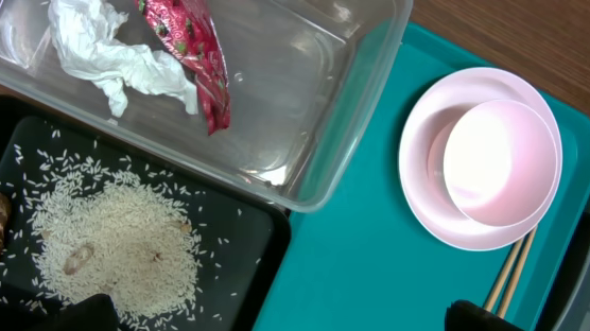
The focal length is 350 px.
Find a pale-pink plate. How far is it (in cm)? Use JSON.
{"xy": [478, 85], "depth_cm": 35.1}
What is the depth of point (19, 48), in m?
0.29
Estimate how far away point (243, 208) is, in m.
0.33
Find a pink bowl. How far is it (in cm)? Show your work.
Location: (501, 149)
Edge pixels: (500, 100), (500, 226)
Apparent span = 226 − 100 = 126 px
Real span ≈ 12.1 cm
Distance = focal length × real span / apparent span = 350 × 12.1 / 126 = 33.6 cm
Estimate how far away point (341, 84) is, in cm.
33.3
